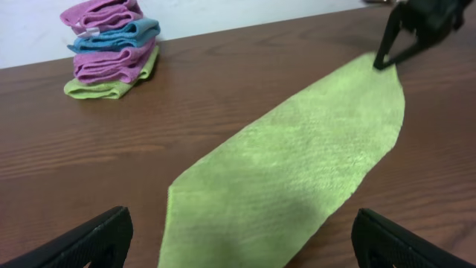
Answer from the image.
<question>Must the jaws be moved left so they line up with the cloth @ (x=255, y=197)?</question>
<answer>no</answer>
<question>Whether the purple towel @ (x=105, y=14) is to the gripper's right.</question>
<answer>no</answer>
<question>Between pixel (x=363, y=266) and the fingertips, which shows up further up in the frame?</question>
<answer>the fingertips</answer>
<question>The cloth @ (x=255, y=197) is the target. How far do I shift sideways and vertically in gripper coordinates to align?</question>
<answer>right by 1.6 cm, down by 8.9 cm</answer>
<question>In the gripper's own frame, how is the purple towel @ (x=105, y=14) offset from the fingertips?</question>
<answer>left by 21.9 cm, up by 7.6 cm, forward by 36.4 cm</answer>
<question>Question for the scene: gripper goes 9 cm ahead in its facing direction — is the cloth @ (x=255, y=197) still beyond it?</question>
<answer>yes</answer>
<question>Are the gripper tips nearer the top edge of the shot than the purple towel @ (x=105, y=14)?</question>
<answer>no</answer>
